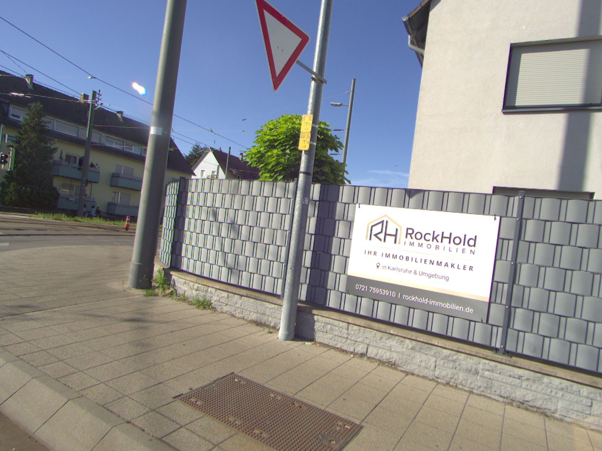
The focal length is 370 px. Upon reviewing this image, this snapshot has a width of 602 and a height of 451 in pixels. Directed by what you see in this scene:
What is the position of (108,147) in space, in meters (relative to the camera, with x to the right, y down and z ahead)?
(-19.80, -7.70, 39.29)

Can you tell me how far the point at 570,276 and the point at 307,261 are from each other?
105 inches

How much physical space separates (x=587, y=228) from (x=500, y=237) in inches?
26.8

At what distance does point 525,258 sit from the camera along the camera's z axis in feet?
11.0

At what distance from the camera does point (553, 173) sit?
722 cm

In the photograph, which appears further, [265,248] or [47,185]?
[47,185]

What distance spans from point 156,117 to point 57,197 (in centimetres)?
3002

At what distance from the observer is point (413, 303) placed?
150 inches

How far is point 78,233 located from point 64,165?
2194cm

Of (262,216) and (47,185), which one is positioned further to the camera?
(47,185)

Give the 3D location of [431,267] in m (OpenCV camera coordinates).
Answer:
(1.36, 0.42, 3.81)

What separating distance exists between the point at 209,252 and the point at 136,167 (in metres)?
41.1

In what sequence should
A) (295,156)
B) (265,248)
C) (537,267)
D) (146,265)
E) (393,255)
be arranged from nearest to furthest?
(537,267)
(393,255)
(265,248)
(146,265)
(295,156)

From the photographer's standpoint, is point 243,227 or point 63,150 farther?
point 63,150

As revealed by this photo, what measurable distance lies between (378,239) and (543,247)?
1564 mm

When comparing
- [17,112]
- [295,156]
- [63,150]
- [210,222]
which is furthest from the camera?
[63,150]

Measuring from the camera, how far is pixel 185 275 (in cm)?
585

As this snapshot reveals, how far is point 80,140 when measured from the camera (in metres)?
36.8

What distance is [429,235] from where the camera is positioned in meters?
3.78

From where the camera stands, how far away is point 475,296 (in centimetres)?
357

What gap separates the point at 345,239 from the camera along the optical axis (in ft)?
14.1

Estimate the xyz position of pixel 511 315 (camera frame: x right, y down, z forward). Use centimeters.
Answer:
(195, 80, 335)

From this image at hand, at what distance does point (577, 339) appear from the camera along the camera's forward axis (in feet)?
10.1
